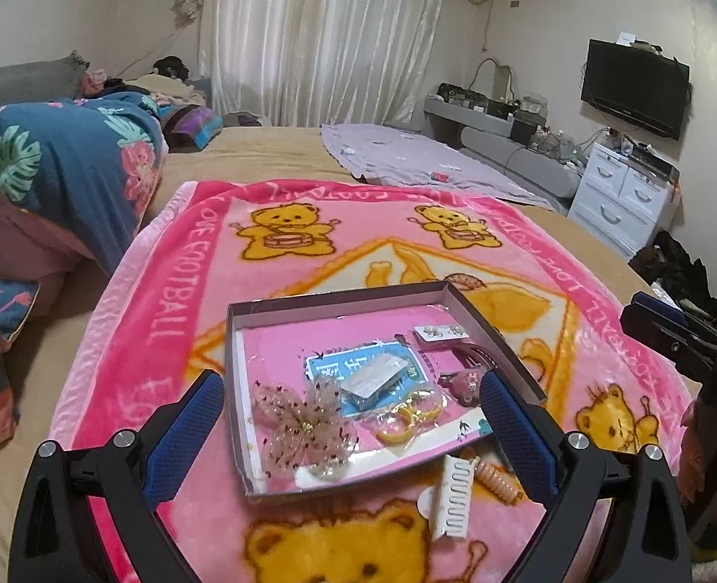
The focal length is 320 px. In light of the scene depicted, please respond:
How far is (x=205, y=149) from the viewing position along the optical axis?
104.3 cm

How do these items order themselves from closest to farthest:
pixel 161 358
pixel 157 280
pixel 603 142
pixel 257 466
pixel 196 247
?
pixel 257 466
pixel 161 358
pixel 157 280
pixel 196 247
pixel 603 142

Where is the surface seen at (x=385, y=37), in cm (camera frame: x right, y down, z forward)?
(26.1, -223.0, 211.2)

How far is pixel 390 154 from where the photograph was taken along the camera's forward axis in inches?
46.24

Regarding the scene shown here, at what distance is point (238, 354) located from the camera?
1.095 ft

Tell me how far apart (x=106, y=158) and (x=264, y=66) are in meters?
2.410

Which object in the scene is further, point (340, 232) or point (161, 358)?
point (340, 232)

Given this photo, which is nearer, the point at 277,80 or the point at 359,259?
the point at 359,259

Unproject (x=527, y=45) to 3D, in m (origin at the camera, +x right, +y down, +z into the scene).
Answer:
(1.442, -2.055, 1.754)

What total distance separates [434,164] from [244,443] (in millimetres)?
1159

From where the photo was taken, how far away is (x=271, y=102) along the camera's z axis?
7.387 feet

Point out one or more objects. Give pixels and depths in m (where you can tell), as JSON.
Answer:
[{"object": "dark red clip", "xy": [468, 353], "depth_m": 0.361}, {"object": "peach spiral hair tie", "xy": [497, 479]}, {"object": "small packet", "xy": [366, 371], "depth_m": 0.319}, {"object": "white comb clip", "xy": [456, 499], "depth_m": 0.196}, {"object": "shallow box", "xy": [340, 302], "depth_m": 0.400}, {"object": "sheer flower hair bow", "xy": [307, 422], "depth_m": 0.250}]

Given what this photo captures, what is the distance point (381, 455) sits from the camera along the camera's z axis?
0.258 metres

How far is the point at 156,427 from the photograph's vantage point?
69 mm

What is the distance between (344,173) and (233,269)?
0.581 m

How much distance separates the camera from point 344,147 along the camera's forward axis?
1.177 metres

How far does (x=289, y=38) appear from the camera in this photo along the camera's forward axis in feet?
6.301

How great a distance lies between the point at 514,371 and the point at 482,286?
21.5 cm
